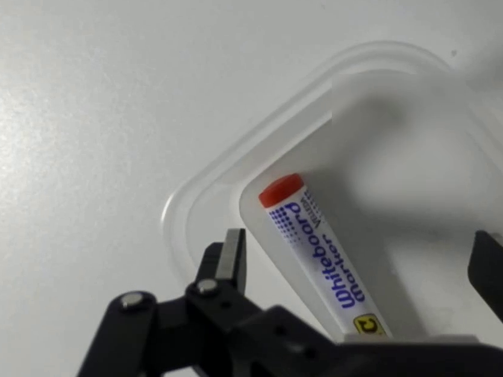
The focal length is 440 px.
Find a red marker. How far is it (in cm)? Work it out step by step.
Location: (314, 250)
Endpoints: (307, 273), (344, 251)
Apparent size = √((344 - 307)² + (273 - 251)²) = 43 px
Real size ≈ 1.7 cm
Depth = focal length × real size / apparent size = 440 × 1.7 / 43 = 17.4 cm
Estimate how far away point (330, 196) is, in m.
0.192
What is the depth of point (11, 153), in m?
0.204
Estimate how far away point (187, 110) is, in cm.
19.1
